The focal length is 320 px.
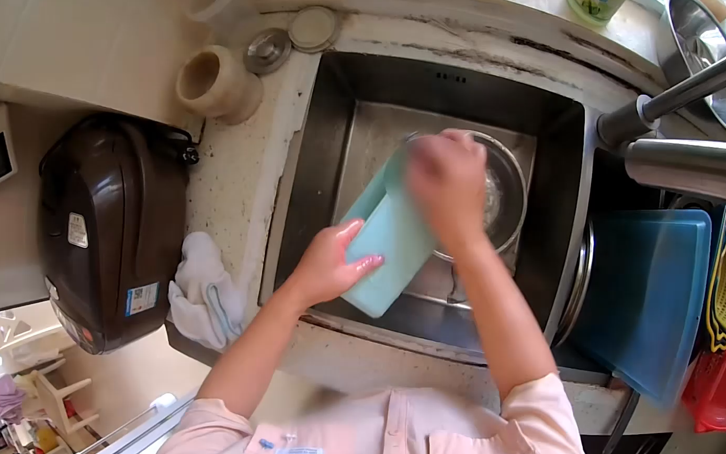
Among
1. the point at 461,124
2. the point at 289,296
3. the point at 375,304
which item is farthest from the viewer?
the point at 461,124

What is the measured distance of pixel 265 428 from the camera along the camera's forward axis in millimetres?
268

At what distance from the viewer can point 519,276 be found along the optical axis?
0.58m

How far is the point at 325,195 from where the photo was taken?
1.995 feet

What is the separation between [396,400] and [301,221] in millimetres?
304

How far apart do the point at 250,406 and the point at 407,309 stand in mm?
387

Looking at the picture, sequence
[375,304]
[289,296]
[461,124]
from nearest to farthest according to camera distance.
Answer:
[289,296] < [375,304] < [461,124]

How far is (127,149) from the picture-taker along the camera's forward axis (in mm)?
321

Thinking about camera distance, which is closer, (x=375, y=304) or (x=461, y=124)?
(x=375, y=304)

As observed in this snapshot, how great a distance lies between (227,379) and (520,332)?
331mm

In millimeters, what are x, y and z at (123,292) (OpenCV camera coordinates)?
(-307, 82, 323)

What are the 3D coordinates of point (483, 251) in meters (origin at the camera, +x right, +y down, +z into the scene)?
(0.129, 0.025, 0.326)

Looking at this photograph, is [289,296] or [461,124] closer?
[289,296]

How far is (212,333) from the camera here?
423 mm

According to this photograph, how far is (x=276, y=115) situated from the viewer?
0.45m

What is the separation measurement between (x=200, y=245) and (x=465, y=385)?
443mm

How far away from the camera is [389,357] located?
43.1cm

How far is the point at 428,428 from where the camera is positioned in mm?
287

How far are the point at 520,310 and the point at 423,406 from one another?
0.528 feet

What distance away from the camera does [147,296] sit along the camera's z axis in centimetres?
37.5

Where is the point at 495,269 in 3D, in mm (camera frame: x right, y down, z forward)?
(143, 44, 322)

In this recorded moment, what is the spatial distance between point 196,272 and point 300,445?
0.919 ft
